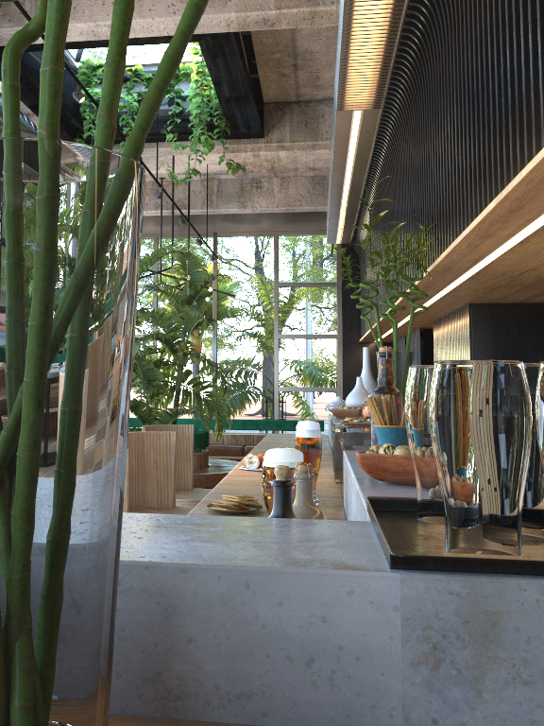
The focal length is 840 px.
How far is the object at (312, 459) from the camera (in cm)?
234.1
